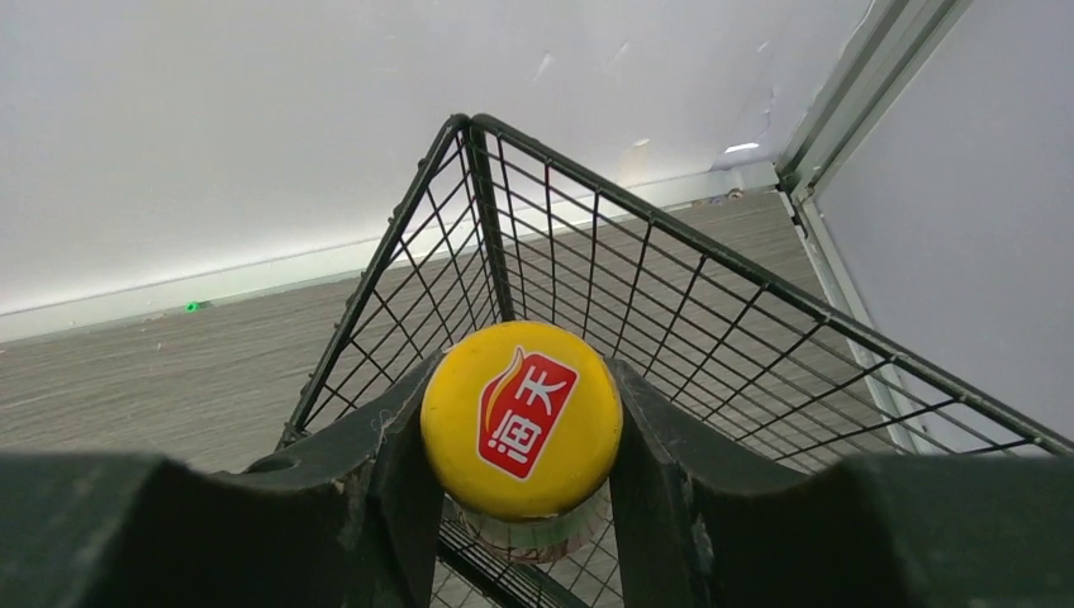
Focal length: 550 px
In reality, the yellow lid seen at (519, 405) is 1.3 inches wide.
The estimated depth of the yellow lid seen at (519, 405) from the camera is 3.6 inches.
